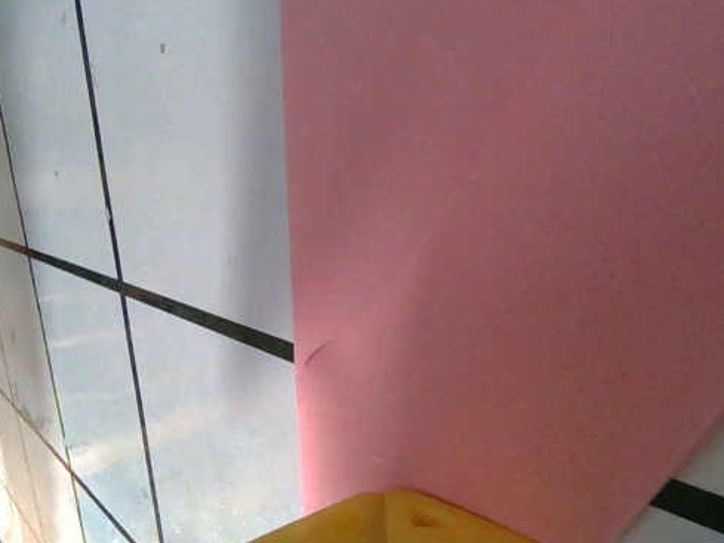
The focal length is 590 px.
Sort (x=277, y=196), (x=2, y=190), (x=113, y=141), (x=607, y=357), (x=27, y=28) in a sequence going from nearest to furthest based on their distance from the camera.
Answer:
1. (x=607, y=357)
2. (x=277, y=196)
3. (x=113, y=141)
4. (x=27, y=28)
5. (x=2, y=190)

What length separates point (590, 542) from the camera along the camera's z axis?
0.218ft

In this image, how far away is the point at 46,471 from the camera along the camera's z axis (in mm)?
303

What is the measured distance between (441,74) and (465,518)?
57 mm

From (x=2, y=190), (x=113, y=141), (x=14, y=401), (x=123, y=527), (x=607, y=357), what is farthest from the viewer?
(x=14, y=401)

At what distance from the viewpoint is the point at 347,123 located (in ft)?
0.279

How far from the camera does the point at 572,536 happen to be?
0.068 meters

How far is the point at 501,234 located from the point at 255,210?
5.3cm

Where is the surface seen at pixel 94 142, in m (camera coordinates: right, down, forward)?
(-0.072, -0.035, 0.161)

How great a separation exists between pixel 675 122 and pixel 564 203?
1.3 centimetres

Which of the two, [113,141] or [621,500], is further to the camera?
[113,141]

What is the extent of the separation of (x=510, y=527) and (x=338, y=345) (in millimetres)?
38

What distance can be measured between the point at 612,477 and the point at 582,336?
0.016m

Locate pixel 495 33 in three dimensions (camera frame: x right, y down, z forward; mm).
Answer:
(15, -26, 65)

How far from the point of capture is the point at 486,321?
0.073 m

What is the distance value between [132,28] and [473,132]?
95 mm

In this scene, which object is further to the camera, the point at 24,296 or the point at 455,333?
the point at 24,296

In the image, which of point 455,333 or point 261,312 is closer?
point 455,333

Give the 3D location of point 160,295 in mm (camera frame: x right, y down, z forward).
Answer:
(-50, 6, 147)

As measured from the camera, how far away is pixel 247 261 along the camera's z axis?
0.112 metres

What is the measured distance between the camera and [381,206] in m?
0.083

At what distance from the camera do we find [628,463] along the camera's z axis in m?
0.061

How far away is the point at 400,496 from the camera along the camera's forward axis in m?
0.084
